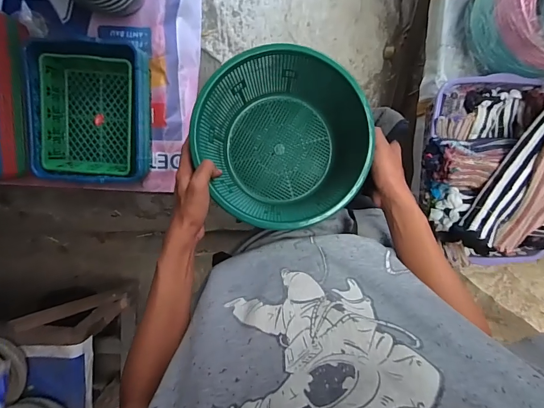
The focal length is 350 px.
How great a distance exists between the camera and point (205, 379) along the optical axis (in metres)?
0.331

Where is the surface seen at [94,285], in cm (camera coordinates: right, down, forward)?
(-73.2, 33.8, 147.2)

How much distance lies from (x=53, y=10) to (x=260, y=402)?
1097 mm

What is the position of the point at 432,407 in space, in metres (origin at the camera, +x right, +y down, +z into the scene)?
(0.121, 0.152, 0.259)

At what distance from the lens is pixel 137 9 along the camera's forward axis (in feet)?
3.087

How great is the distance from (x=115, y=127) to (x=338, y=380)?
86.9 centimetres

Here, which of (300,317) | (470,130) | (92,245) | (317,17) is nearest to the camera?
(300,317)

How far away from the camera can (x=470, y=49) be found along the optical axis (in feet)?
2.911

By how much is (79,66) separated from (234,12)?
2.148 feet

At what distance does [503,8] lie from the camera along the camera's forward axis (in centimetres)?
73.1

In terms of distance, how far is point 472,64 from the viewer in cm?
90.2

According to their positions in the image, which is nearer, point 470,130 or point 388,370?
point 388,370

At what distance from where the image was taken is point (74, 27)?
0.960 m

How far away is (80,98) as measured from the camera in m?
0.932

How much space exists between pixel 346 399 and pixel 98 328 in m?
1.147

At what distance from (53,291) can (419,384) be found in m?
1.556

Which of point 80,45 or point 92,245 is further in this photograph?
point 92,245

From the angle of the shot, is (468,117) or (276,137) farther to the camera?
(468,117)

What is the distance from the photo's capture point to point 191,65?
1.028m

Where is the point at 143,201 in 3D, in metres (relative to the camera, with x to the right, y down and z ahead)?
(-0.518, -0.009, 1.435)

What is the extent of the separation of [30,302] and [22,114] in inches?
35.97

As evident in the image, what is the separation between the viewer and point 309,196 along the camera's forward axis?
60.9cm

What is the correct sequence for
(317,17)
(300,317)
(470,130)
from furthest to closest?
(317,17)
(470,130)
(300,317)
